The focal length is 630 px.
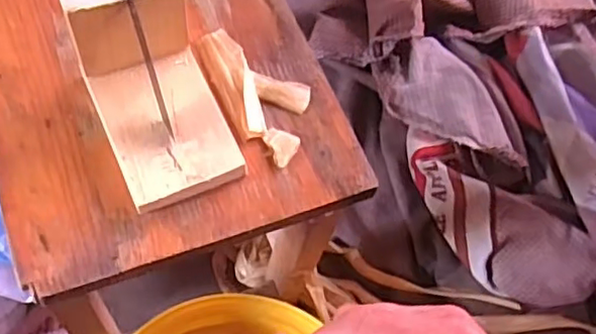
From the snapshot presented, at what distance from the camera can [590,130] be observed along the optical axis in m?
0.656

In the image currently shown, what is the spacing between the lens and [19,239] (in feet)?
1.235

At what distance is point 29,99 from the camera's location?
0.425 meters

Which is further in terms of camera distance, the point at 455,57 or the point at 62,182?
the point at 455,57

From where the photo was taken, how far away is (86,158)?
0.412 metres

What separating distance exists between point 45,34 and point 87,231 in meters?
0.158

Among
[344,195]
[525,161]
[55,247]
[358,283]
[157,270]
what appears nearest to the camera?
[55,247]

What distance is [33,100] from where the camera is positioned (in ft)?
1.391

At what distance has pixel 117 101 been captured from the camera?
41.7 cm

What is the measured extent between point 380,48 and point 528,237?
247 mm

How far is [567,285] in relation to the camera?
65.5 centimetres

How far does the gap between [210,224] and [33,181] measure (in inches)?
4.62

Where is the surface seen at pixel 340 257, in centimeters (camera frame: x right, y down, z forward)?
(4.7, 10.2, 71.6)

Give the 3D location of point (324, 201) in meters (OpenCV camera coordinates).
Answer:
(0.017, 0.022, 0.420)

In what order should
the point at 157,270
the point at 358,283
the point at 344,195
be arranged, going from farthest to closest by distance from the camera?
the point at 157,270, the point at 358,283, the point at 344,195

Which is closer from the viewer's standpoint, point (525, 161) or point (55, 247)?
point (55, 247)

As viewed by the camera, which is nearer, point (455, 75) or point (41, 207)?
point (41, 207)

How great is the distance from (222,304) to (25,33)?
0.947 ft

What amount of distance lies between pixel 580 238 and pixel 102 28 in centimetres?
51.6

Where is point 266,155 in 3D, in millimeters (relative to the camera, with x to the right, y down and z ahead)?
(-22, -8, 429)

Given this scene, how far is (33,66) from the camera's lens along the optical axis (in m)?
0.436

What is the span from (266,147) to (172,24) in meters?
0.104

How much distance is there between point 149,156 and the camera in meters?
0.402
